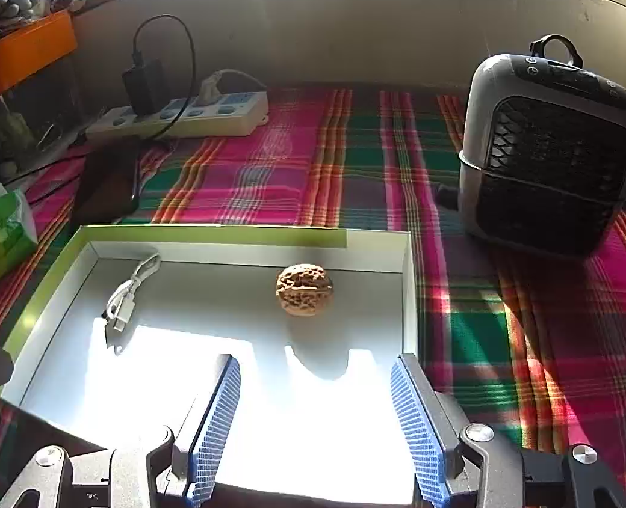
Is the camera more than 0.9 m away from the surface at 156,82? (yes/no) No.
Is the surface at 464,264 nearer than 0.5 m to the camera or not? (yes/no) Yes.
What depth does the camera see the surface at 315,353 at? 0.198 m.
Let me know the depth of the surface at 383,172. 0.321 m.
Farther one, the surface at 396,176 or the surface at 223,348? The surface at 396,176.
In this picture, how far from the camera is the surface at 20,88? 0.382 m.
